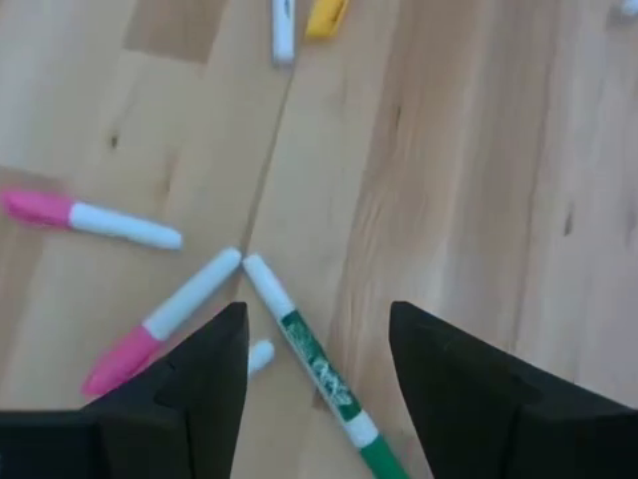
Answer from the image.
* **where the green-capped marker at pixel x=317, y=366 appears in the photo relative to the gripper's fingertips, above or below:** below
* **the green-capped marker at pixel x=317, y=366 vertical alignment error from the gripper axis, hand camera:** 0.05 meters down
